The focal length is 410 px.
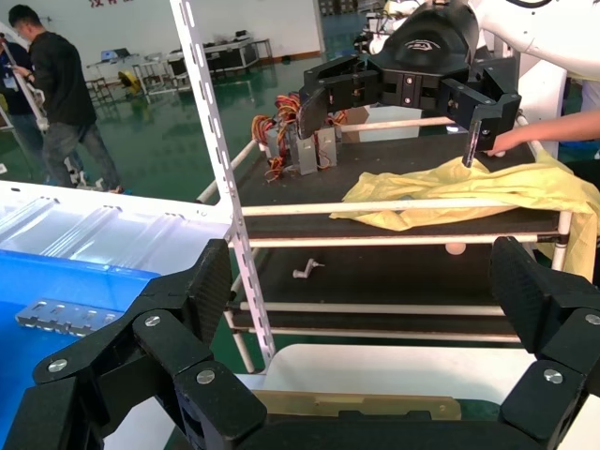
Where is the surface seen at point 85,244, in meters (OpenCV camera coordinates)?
(-0.330, 0.030, 0.661)

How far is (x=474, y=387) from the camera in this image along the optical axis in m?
0.71

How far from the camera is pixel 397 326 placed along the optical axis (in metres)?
1.37

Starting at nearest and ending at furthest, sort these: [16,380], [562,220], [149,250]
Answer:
[16,380]
[149,250]
[562,220]

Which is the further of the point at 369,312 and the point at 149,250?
the point at 369,312

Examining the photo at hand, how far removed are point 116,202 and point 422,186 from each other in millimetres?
836

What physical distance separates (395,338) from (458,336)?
8.63 inches

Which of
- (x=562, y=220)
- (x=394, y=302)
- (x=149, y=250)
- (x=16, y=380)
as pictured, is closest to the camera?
(x=16, y=380)

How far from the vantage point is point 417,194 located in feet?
3.83

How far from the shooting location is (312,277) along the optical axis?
5.170ft

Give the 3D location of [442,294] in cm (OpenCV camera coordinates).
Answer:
(50.9, 24.8, 140.6)

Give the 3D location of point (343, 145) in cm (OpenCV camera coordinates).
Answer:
(18.2, -32.4, 166.7)

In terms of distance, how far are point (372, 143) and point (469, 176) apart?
558mm

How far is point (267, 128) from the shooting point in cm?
161.6

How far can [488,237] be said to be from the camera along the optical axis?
1.05 meters

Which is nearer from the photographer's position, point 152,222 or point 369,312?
point 152,222

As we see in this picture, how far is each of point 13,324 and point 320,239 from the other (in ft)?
2.66

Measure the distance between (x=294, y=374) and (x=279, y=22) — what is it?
633.0 cm

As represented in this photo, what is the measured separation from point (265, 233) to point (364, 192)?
13.15 inches

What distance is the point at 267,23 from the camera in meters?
6.20

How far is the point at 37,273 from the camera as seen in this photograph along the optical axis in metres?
0.50

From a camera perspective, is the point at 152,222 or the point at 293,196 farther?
the point at 293,196

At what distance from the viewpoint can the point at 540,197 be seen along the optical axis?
100.3 cm
